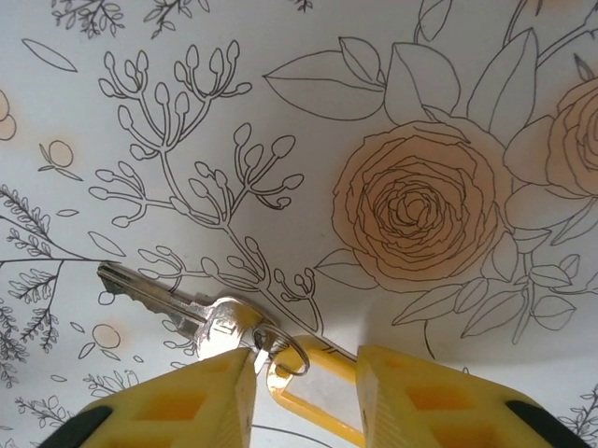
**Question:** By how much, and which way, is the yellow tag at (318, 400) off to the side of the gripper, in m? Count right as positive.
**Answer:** 0.004

